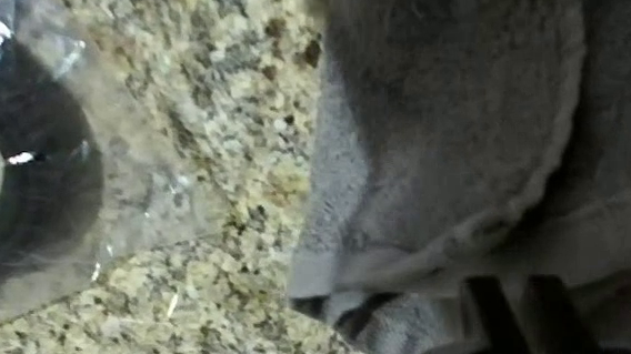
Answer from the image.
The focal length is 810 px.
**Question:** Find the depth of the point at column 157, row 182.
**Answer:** 34.1 centimeters

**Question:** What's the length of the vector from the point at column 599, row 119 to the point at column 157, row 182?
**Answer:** 19.0 centimeters

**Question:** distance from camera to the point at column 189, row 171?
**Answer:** 33.7 centimeters

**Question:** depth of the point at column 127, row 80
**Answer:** 32.0 centimeters

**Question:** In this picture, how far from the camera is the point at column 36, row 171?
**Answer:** 31.3 centimeters

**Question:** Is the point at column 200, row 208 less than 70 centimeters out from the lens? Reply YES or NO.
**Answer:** YES

